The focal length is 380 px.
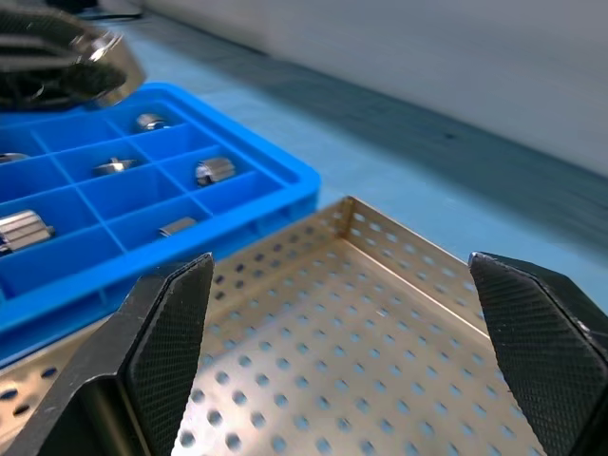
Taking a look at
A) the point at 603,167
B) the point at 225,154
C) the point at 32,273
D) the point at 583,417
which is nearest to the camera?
the point at 583,417

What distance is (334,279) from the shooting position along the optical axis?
0.256 m

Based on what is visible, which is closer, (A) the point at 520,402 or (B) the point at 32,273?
(A) the point at 520,402

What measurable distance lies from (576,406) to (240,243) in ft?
0.596

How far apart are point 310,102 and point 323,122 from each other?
0.066m

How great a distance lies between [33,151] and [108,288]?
203 mm

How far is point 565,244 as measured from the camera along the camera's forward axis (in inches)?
11.84

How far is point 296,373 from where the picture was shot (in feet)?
0.656

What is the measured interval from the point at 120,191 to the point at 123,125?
106 mm

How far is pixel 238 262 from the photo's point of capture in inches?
8.67

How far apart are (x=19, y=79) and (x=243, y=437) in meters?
0.172

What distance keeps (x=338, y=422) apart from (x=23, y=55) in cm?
20.1

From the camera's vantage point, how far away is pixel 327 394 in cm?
19.3

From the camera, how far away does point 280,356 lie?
20.7 cm

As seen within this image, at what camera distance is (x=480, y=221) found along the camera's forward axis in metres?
0.316

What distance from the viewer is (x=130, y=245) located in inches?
9.19

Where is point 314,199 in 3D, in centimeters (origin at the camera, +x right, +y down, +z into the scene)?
(1.1, -1.9, 25.0)

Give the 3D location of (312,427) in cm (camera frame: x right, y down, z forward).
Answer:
(0.6, 9.6, 17.9)

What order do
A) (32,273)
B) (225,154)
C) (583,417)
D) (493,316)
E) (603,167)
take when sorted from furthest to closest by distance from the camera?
(603,167)
(225,154)
(32,273)
(493,316)
(583,417)

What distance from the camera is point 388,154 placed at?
0.402 metres

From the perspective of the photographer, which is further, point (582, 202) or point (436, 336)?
point (582, 202)

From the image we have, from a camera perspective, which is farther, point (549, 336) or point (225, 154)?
point (225, 154)

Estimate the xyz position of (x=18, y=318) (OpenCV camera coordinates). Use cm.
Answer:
(-11.1, 3.6, 14.6)
